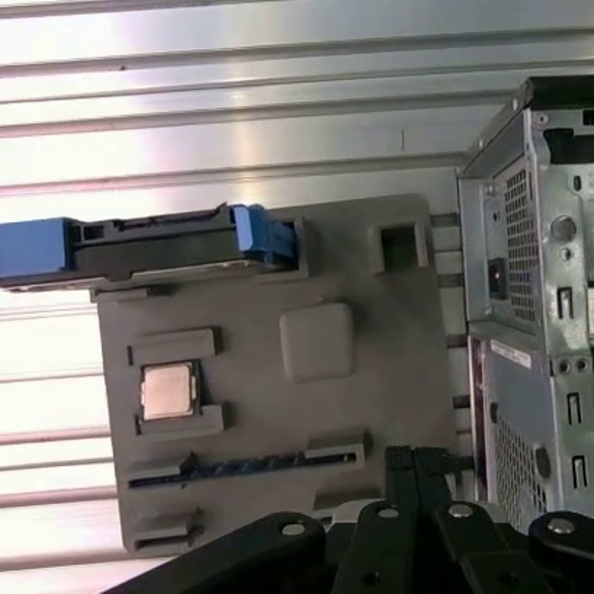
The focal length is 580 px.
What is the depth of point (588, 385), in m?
0.208
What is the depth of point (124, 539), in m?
0.359
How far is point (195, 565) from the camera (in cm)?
9.3
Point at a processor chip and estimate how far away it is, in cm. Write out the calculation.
Pixel: (169, 384)
Edges: (166, 364), (171, 418)
Apparent size = sqrt((171 - 166)^2 + (418 - 364)^2) = 54 px
Real size ≈ 3.3 cm
Distance from the camera = focal length * real size / apparent size = 580 * 3.3 / 54 = 35.4 cm
